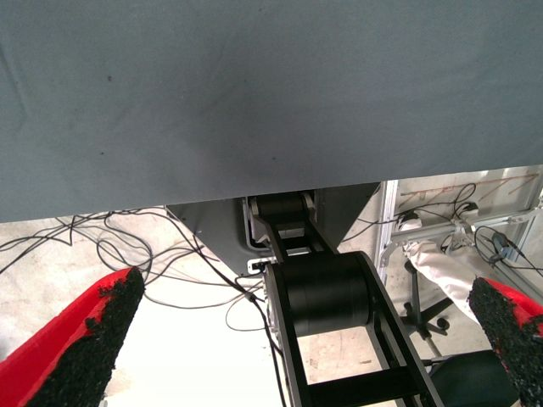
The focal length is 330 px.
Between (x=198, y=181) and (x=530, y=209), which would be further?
(x=530, y=209)

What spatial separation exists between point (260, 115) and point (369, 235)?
4.321ft

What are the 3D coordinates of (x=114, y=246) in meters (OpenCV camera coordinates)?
(-0.621, 0.151, 1.256)

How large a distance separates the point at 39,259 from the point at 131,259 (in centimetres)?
33.7

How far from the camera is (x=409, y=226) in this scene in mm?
1419

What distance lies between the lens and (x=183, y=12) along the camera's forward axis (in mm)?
163

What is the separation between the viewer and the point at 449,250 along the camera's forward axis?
4.868 feet

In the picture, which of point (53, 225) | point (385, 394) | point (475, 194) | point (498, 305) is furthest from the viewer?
point (475, 194)

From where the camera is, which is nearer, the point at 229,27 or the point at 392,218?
the point at 229,27

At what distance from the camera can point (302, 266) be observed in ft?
1.712

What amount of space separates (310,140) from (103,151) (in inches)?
4.89

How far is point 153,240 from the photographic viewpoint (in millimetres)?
1264

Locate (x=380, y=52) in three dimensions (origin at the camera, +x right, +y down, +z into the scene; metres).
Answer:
(0.060, -0.090, 0.191)

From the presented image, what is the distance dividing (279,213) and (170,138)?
61.7cm

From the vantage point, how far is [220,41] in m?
0.172

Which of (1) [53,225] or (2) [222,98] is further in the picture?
(1) [53,225]

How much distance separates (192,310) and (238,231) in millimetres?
719

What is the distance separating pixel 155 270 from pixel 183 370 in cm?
69.1

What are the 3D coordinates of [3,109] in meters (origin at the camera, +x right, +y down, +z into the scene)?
(-0.143, -0.051, 0.170)

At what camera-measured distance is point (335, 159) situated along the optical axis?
222 mm

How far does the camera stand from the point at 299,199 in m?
0.809

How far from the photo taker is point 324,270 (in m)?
0.512

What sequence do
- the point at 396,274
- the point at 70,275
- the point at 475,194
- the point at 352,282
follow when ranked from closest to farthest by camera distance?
the point at 352,282 < the point at 70,275 < the point at 475,194 < the point at 396,274
